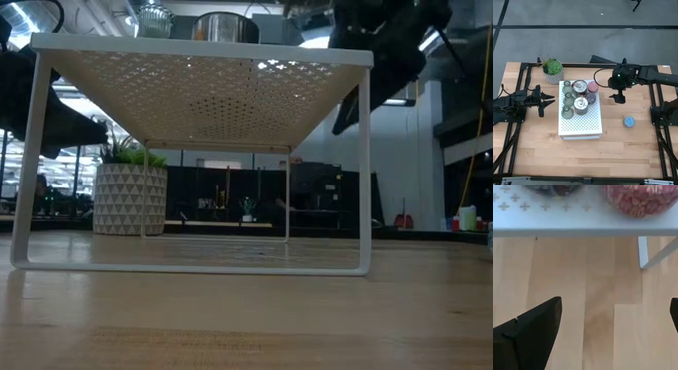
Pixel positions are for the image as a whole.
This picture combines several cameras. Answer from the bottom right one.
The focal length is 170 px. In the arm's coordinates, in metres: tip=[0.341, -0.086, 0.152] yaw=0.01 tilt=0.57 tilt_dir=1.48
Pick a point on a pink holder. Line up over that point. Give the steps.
Pink holder: at (645, 197)
Spot straight below the gripper: (602, 309)
Offset right in the image ≈ 0.017 m
Offset up in the image ≈ 0.069 m
Image right, in the arm's axes = (cos(yaw), sin(yaw)) = (cos(0.01), sin(0.01)) = (1.000, 0.010)
Image up, in the arm's axes = (-sin(yaw), cos(yaw)) = (-0.010, 1.000)
Move = offset right * image right + offset up * image up = 0.017 * (1.000, 0.010) + 0.069 * (-0.010, 1.000) = (0.016, 0.069) m
Goal = tip + move = (0.341, -0.086) + (0.016, 0.069) = (0.357, -0.017) m
Distance to move = sqrt(0.016^2 + 0.069^2) = 0.071 m
Lined up before moving (within 0.02 m)? 0.071 >= 0.02, so no
